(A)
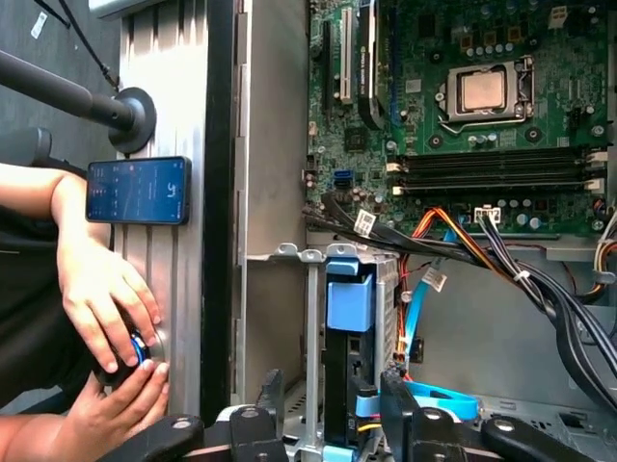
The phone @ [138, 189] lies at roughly 458 mm from the camera.
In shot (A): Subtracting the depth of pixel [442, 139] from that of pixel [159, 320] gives 125 mm.
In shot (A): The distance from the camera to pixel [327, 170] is 364 mm.
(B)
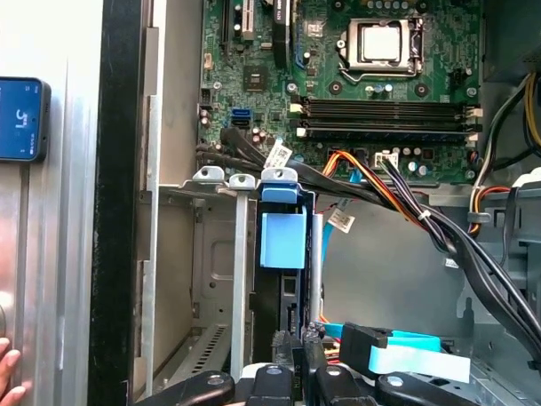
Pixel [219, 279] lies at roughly 322 mm from the camera.
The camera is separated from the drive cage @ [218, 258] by 323 mm.
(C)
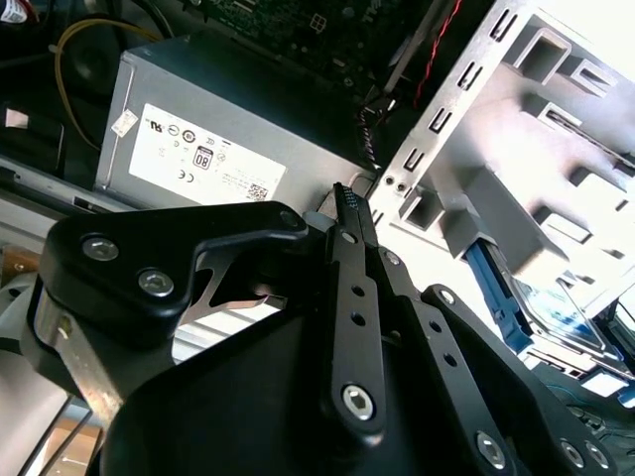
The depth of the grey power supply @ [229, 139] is 203 mm.
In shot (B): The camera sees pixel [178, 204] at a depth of 273 mm.
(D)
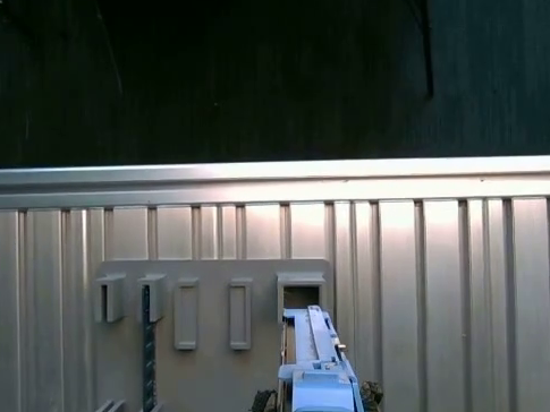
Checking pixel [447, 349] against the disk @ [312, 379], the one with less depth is the disk @ [312, 379].
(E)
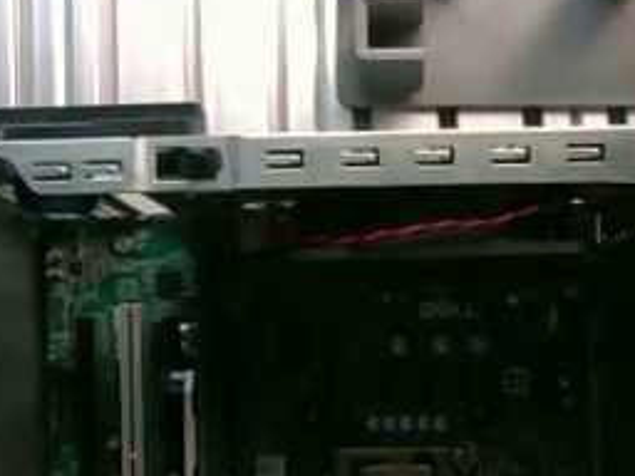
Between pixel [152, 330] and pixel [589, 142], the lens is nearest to pixel [589, 142].
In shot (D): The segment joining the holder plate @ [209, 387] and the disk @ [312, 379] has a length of 276 mm.
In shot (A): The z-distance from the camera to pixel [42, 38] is 1790 mm.
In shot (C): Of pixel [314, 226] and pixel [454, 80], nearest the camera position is pixel [314, 226].
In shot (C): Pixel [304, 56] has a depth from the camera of 309 mm.
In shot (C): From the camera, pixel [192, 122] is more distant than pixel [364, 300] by 107 mm.
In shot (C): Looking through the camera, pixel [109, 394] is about 63 mm away.
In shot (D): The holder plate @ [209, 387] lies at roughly 383 mm from the camera.
